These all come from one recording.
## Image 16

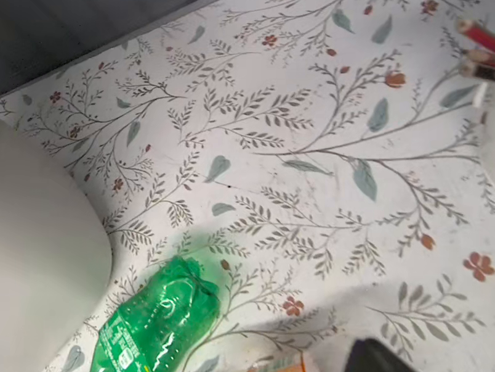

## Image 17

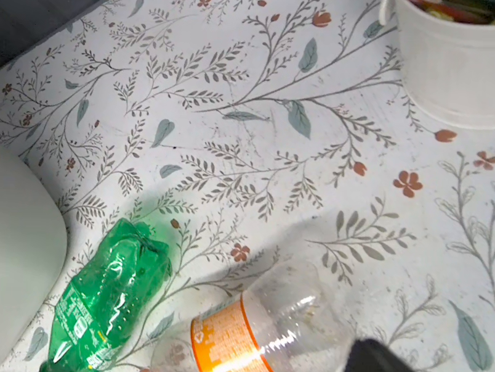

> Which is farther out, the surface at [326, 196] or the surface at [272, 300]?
surface at [326, 196]
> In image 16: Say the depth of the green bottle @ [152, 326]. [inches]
14
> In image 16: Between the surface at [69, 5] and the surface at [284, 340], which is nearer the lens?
surface at [284, 340]
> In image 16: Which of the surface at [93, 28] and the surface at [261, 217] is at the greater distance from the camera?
surface at [93, 28]
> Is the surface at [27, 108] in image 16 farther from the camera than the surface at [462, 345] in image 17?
Yes
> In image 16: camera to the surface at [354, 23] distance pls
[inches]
17
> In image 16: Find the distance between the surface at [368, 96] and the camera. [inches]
16
